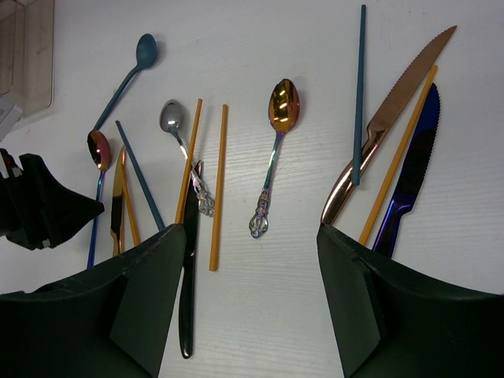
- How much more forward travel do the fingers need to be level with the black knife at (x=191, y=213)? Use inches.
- About 5.0 inches
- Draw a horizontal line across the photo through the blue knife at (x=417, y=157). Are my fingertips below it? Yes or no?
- Yes
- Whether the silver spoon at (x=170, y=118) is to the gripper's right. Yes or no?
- No
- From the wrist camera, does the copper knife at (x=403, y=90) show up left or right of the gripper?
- Right
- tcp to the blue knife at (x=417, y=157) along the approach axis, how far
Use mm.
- About 116 millimetres
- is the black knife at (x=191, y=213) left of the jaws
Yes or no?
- Yes
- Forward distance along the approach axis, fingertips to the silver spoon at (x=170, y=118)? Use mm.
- About 225 millimetres
